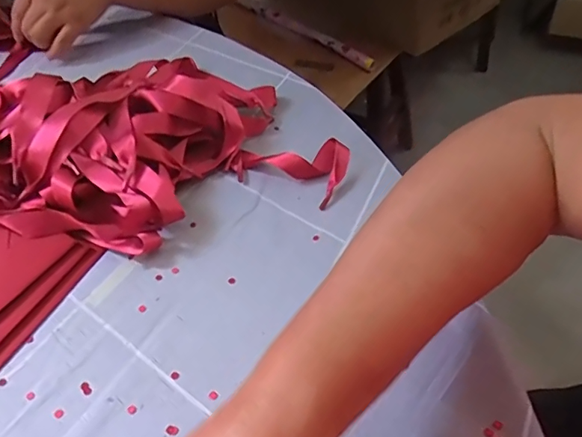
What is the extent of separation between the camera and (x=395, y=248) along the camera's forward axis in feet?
0.721

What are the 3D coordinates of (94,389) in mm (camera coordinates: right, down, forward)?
(-129, 113, 318)

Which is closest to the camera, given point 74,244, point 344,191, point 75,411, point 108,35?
point 75,411

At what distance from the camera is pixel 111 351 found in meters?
0.336

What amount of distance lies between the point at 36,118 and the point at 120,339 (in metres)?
0.204

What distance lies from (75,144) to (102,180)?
0.160 feet

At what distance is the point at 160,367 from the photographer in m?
0.326

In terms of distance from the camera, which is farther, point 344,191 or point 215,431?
point 344,191

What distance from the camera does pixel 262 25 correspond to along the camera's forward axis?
130.8 centimetres

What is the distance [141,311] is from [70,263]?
3.05 inches

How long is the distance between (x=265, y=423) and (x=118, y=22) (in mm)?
661

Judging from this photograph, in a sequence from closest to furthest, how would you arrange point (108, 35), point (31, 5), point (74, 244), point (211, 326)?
point (211, 326), point (74, 244), point (31, 5), point (108, 35)

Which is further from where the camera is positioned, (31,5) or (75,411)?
(31,5)

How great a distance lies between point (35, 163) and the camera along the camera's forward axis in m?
0.396

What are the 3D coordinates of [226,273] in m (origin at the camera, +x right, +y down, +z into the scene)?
(-0.051, 0.043, 0.378)

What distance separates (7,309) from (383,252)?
0.288 meters

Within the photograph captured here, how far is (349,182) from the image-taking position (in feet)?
1.437

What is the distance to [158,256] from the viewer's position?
1.280 feet

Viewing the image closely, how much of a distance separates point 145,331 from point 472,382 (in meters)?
0.224

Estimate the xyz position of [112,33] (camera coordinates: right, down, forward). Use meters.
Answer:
(-0.249, -0.258, 0.673)

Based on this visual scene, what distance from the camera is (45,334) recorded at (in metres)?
0.348

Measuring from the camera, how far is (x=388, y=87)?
1.625 m

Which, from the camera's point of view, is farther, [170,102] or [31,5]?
[31,5]
